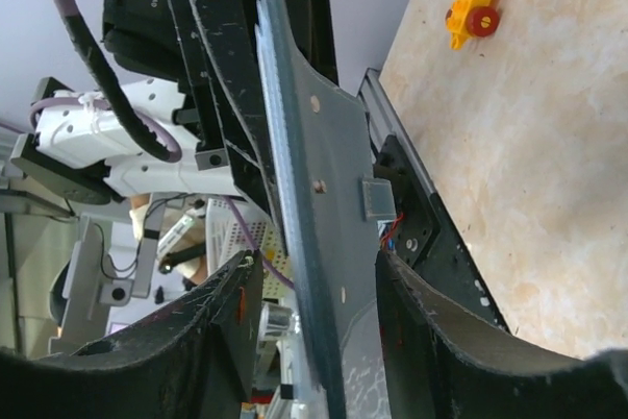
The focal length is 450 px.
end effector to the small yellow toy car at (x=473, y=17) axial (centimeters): 31.0
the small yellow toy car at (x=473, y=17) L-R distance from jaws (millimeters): 138 right
